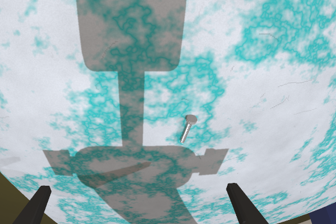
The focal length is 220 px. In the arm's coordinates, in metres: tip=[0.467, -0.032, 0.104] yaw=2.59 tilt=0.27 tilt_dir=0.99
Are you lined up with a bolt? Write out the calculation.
Bolt: pixel (190, 121)
Spot straight below the gripper: (138, 133)
Error right in the picture ≈ 0.033 m
Error up in the picture ≈ 0.019 m
Picture right, in the arm's axes = (cos(yaw), sin(yaw)) = (cos(2.59), sin(2.59)) = (-0.852, 0.524)
Picture up, in the arm's axes = (-sin(yaw), cos(yaw)) = (-0.524, -0.852)
Move = error right × picture right + error up × picture up = 0.033 × (-0.852, 0.524) + 0.019 × (-0.524, -0.852) = (-0.038, 0.001) m
Goal = tip + move = (0.467, -0.032) + (-0.038, 0.001) = (0.429, -0.031) m
Length of the move = √((-0.038)² + 0.001²) = 0.038 m
Lined up (within 0.02 m)? 0.038 ≥ 0.02, so no
